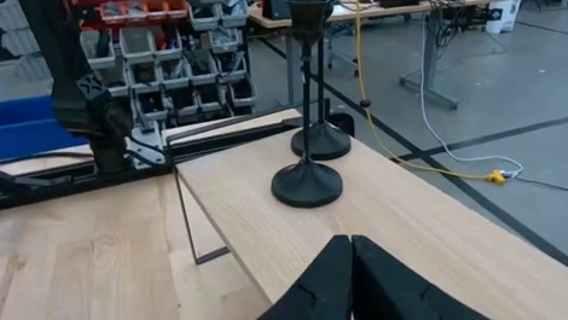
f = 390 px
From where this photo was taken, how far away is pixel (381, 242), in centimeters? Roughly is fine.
30 centimeters.
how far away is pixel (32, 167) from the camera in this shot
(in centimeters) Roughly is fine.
Approximately 74 centimeters.
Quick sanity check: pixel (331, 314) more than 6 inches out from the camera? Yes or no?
no
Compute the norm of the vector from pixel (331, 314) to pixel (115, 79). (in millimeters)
Somewhere around 2352 millimeters.
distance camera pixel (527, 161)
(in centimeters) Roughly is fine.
The depth is 228 centimeters.
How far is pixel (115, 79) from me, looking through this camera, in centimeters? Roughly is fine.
218 centimeters, roughly.
